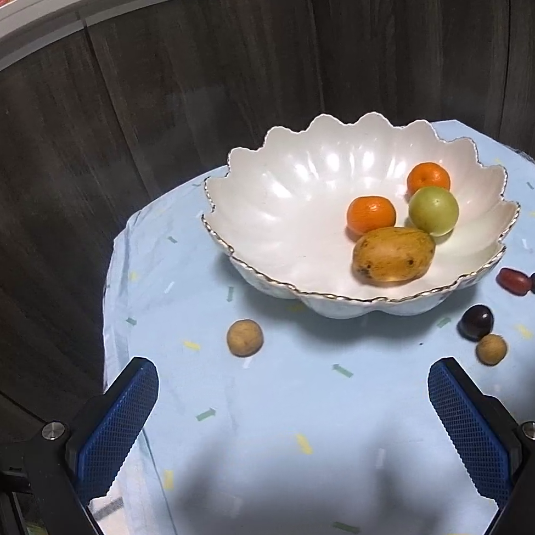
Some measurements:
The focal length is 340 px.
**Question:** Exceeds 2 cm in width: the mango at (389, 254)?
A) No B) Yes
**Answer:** B

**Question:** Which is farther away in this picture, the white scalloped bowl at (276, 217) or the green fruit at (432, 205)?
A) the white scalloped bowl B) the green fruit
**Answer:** A

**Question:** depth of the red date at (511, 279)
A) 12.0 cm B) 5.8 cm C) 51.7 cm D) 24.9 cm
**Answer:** D

